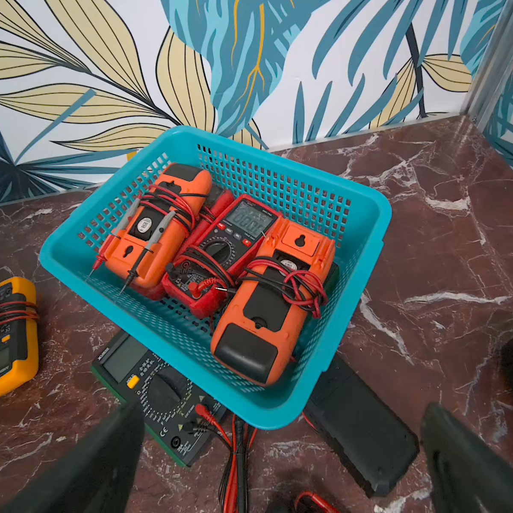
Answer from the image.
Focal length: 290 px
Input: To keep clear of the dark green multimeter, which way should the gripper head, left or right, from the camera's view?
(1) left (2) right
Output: 2
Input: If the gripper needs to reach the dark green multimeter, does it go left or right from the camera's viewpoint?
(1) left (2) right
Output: 1
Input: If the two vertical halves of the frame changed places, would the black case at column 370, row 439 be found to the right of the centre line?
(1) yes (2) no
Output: 2
